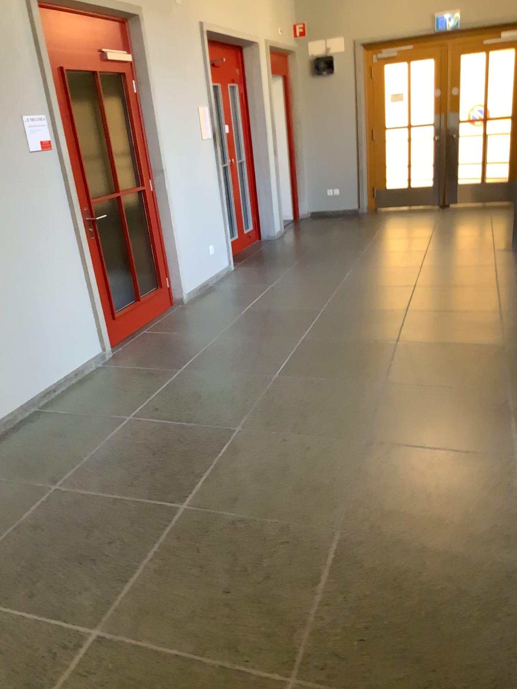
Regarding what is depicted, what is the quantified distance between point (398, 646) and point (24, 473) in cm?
198

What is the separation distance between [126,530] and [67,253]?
2170 millimetres

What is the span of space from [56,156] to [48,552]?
2536 mm

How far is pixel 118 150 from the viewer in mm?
4559

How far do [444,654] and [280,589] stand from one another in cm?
57

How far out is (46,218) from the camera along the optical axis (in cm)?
365

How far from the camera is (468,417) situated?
2.94 meters

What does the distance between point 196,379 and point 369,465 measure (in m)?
1.46

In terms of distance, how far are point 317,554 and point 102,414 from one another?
174 cm

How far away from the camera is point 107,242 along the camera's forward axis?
442 centimetres

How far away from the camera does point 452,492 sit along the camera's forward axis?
7.91 ft

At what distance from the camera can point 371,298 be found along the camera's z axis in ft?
16.3

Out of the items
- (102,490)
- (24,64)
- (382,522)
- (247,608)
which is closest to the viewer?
(247,608)

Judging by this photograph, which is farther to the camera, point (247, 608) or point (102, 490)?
point (102, 490)

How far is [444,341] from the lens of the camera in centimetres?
391

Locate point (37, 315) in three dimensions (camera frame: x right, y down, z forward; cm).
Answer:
(-139, -14, 360)

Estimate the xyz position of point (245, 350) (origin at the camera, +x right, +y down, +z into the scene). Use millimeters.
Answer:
(-89, 94, 4121)

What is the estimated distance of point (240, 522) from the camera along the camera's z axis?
2.36 m

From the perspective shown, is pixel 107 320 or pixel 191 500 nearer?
pixel 191 500

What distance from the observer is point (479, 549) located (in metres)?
2.10

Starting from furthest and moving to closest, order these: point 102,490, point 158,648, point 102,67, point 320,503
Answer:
point 102,67 → point 102,490 → point 320,503 → point 158,648

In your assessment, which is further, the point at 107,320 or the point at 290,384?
the point at 107,320

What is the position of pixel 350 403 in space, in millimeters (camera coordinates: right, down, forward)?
(521, 375, 3197)
